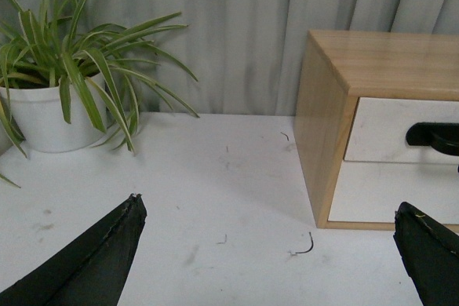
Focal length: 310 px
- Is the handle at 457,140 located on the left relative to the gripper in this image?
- No
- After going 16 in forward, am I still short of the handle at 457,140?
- No
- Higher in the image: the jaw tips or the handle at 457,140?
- The handle at 457,140
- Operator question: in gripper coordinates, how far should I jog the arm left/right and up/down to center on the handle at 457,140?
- Right: 8.9 in; down: 4.0 in
